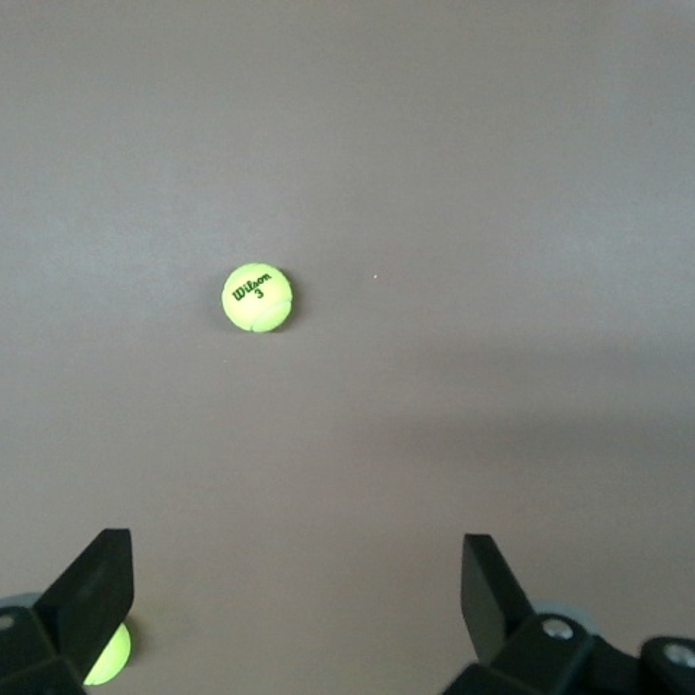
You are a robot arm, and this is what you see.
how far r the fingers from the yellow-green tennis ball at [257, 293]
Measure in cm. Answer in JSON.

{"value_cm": 39.3}

